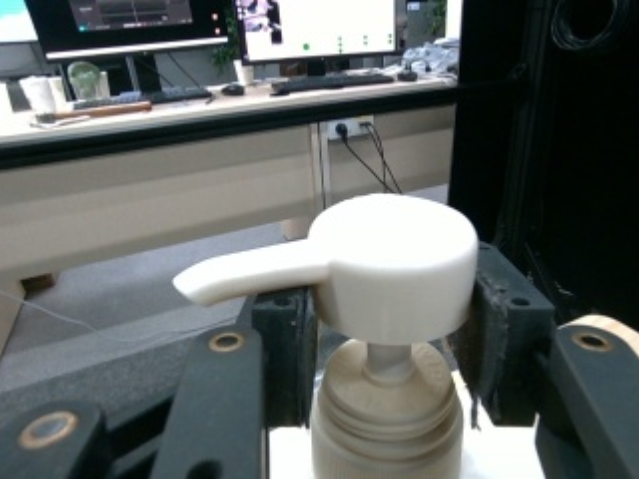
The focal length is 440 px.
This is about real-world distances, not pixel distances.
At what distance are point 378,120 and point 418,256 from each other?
4.955ft

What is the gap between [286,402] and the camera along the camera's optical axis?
8.1cm

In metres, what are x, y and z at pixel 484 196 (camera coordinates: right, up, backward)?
(0.479, 0.125, -1.229)

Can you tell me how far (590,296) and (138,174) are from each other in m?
1.343

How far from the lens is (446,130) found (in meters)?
1.633

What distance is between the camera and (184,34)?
5.008 ft

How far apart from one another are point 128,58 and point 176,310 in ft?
2.998

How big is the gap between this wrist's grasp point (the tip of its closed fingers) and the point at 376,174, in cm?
144.9

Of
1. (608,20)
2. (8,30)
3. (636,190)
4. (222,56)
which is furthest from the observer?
(8,30)

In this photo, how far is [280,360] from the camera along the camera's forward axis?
3.10 inches

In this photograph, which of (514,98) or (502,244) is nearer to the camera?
(514,98)

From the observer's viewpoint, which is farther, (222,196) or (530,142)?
(222,196)

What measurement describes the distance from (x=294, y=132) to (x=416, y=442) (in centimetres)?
140.3

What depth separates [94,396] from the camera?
1.309 metres

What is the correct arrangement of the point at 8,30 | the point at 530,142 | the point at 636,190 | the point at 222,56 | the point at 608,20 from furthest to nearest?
the point at 8,30 → the point at 222,56 → the point at 530,142 → the point at 636,190 → the point at 608,20

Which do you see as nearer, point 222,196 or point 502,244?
point 502,244

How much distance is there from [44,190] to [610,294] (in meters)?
1.566

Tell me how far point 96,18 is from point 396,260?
168.6 centimetres

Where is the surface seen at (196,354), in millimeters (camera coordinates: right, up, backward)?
(-19, -18, -70)

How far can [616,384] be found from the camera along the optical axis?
0.189 ft

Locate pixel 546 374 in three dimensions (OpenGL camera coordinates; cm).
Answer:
(3.9, -2.3, -7.1)

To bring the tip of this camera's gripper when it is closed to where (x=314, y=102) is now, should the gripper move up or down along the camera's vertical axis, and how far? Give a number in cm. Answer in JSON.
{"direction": "up", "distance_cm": 30.2}

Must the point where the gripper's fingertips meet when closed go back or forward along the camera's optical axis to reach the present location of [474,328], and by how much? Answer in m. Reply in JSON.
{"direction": "back", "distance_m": 0.024}

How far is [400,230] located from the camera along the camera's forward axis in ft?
0.279

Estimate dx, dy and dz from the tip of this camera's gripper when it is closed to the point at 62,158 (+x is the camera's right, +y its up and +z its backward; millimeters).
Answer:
(-468, 150, -679)

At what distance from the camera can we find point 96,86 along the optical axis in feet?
5.043

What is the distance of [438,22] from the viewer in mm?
4156
